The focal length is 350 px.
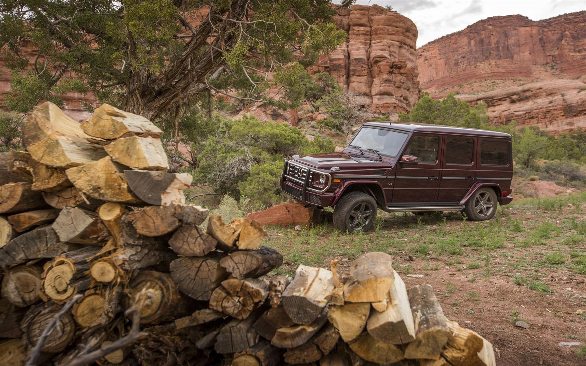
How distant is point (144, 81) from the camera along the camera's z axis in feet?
27.9

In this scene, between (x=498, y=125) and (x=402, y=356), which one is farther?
(x=498, y=125)

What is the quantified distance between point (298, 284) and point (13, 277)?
2088mm

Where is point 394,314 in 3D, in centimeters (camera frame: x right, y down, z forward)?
(65, 84, 227)

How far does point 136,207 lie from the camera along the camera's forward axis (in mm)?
2787

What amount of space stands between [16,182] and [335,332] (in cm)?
277

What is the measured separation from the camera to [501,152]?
328 inches

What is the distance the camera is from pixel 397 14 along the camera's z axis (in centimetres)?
5191

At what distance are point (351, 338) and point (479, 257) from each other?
3958 mm

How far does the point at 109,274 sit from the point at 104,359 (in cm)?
64

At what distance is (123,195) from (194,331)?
3.80ft

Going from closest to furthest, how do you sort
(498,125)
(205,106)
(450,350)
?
(450,350) → (205,106) → (498,125)

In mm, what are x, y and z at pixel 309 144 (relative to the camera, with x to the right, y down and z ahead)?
(615, -1474, 13445)

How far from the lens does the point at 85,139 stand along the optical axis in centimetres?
296

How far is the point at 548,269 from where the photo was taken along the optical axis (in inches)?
189

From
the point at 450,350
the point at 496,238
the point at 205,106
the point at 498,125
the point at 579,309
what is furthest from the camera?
the point at 498,125

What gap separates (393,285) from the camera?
2.51m

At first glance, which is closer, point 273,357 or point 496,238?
point 273,357

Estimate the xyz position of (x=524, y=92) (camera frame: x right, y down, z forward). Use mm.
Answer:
(32513, -12765, 49844)

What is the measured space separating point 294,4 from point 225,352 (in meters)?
8.41

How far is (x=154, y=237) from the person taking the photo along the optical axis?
2738 mm

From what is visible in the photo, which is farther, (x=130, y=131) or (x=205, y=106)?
(x=205, y=106)

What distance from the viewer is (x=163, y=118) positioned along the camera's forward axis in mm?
9898
